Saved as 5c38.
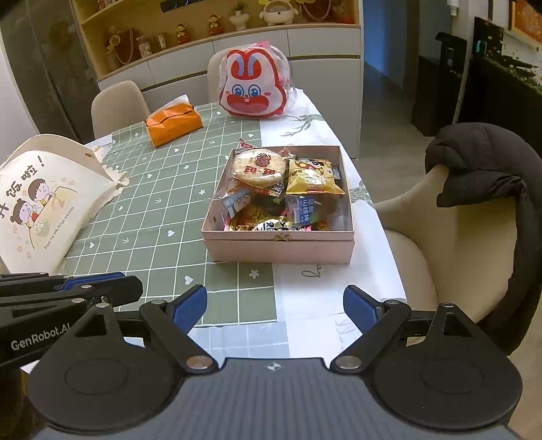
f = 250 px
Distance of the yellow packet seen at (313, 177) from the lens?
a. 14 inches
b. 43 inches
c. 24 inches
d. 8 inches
a
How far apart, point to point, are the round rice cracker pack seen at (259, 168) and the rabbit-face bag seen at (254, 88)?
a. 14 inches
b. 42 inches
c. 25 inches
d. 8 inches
a
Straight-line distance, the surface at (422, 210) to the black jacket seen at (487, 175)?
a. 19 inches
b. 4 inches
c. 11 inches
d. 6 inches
c
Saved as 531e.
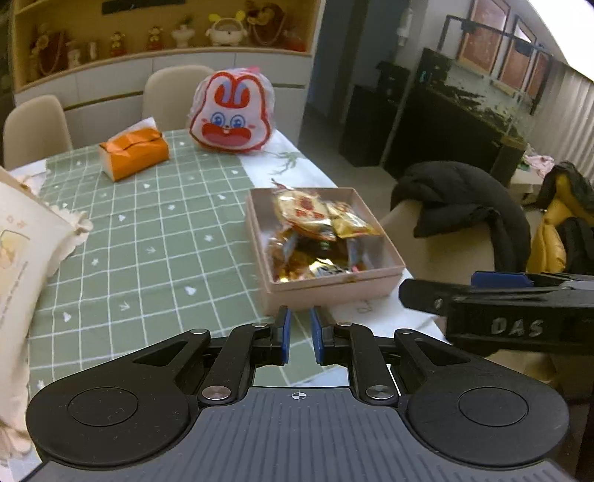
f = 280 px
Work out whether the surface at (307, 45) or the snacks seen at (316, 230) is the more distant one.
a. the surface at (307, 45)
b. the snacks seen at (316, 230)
a
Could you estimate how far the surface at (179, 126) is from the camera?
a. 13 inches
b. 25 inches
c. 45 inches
c
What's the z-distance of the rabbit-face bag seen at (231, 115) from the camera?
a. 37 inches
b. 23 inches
b
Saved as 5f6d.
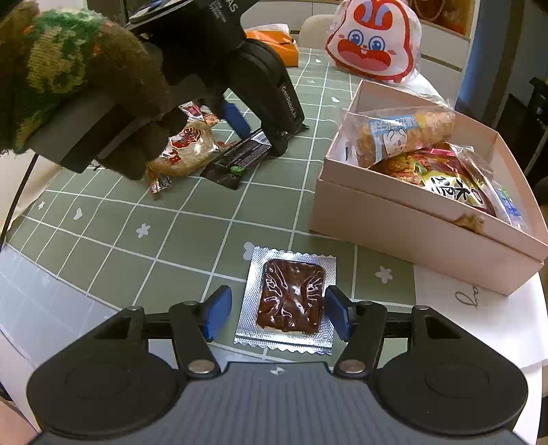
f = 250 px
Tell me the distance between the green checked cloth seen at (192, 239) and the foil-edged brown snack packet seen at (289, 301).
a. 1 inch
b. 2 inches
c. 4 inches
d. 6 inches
c
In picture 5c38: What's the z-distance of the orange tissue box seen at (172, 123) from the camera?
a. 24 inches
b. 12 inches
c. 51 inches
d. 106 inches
a
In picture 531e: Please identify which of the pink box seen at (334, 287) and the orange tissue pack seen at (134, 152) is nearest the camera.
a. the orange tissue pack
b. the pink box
b
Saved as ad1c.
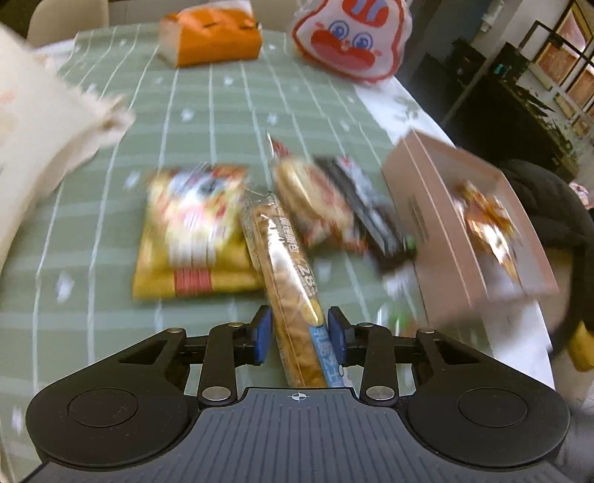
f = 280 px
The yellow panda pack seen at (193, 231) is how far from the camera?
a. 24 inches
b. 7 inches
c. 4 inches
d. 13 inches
b
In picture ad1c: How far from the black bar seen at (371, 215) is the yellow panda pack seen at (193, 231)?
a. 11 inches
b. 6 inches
b
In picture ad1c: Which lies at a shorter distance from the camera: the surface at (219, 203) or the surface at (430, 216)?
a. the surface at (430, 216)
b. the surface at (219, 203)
b
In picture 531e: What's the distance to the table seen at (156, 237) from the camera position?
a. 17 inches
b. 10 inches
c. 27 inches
a
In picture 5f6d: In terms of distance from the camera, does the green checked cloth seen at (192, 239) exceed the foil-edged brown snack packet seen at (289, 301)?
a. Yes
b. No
a
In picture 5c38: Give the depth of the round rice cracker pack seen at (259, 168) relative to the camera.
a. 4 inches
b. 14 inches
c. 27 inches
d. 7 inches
b
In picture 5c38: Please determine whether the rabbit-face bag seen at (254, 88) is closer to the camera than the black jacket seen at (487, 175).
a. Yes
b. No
b
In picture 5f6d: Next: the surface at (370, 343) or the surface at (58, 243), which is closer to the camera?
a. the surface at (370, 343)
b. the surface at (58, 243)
a
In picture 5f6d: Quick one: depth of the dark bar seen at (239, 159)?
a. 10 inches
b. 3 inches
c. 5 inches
a
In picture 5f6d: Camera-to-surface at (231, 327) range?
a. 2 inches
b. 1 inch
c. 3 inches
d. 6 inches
d
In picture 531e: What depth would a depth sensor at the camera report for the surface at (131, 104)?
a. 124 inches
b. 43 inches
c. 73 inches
b
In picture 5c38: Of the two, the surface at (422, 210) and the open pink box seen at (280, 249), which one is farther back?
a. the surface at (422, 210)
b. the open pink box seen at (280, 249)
a
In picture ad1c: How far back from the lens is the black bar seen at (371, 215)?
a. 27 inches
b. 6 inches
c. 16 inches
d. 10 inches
d
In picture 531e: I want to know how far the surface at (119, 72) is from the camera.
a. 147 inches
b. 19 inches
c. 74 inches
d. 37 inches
d
